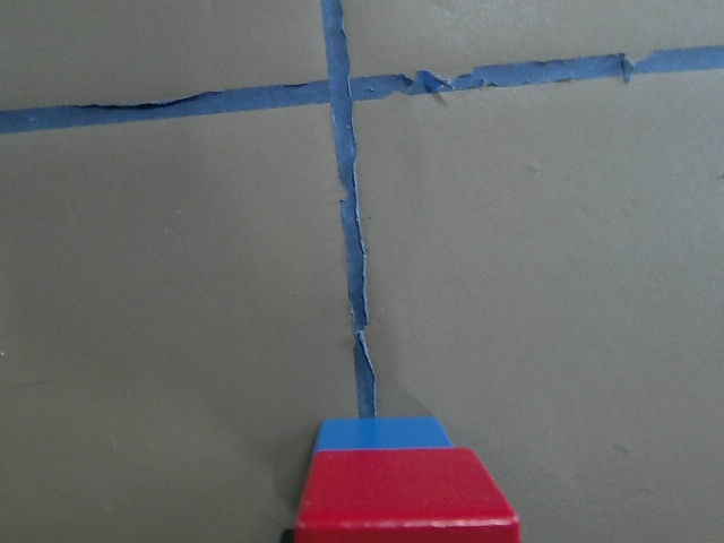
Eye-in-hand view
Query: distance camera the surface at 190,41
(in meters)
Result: Around 0.231 meters
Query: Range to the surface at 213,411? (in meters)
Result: Around 0.228 meters
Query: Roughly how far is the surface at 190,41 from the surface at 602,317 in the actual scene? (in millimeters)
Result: Around 217 millimeters
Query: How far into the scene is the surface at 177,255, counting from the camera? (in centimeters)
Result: Around 22.9 centimeters
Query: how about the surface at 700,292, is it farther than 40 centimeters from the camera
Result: No
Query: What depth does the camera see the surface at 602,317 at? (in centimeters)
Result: Around 23.0 centimeters
